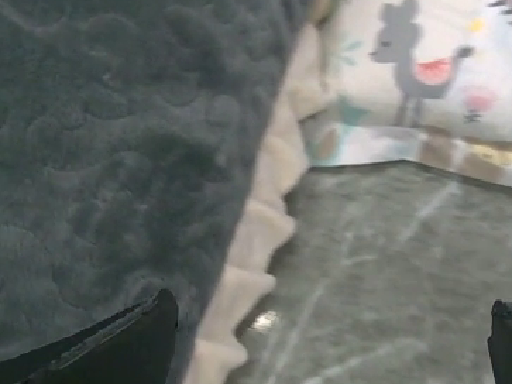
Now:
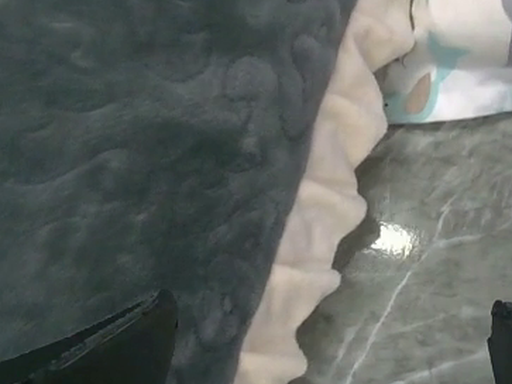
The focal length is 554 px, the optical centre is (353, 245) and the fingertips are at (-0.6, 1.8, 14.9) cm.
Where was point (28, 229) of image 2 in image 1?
[61, 205]
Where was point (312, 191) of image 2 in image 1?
[255, 207]
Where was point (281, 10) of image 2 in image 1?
[246, 65]
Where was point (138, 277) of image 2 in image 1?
[138, 254]
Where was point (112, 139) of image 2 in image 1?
[128, 142]
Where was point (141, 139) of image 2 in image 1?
[149, 145]
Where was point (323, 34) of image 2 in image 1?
[269, 87]
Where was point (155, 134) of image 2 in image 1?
[159, 143]
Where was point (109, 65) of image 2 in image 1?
[131, 87]
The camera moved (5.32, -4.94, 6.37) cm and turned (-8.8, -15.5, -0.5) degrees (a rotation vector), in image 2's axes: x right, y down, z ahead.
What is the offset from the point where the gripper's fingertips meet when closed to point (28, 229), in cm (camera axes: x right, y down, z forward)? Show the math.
Same point in image 1: (61, 205)
Lens distortion: small
With the camera's turn undone = (61, 205) rotated by (8.8, 15.5, 0.5) degrees = (229, 124)
Parallax in x = 229 − 28 = 201 px
Pixels from centre = 229 − 353 = -124 px
Depth = (focal length × move right − pixels from centre × move ahead) / parallax = (554 × 5.32 − (-124) × 6.37) / 201 = (2947.28 − (-789.88)) / 201 = 3737.16 / 201 = 18.6 cm
Right of the camera = (x − centre x) × depth / focal length = (28 − 353) × 18.6 / 554 = -10.9 cm
Down from the camera = (y − centre y) × depth / focal length = (229 − 245) × 18.6 / 554 = -0.5 cm
From the fingertips = (right, down, depth) − fingertips = (-10.9, -0.5, 18.6) − (-0.6, 1.8, 14.9) = (-10.3, -2.3, 3.7) cm
Between the fingers? no
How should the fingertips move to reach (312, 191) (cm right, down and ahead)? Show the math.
Same point in image 1: (255, 207)
Lens distortion: small
With the camera's turn undone = (255, 207) rotated by (8.8, 15.5, 0.5) degrees = (407, 120)
Parallax in x = 407 − 312 = 95 px
Pixels from centre = 407 − 353 = 54 px
Depth = (focal length × move right − pixels from centre × move ahead) / parallax = (554 × 5.32 − 54 × 6.37) / 95 = (2947.28 − 343.98) / 95 = 2603.3 / 95 = 27.4 cm
Right of the camera = (x − centre x) × depth / focal length = (312 − 353) × 27.4 / 554 = -2.0 cm
Down from the camera = (y − centre y) × depth / focal length = (191 − 245) × 27.4 / 554 = -2.7 cm
From the fingertips = (right, down, depth) − fingertips = (-2.0, -2.7, 27.4) − (-0.6, 1.8, 14.9) = (-1.4, -4.5, 12.5) cm
Between the fingers? no
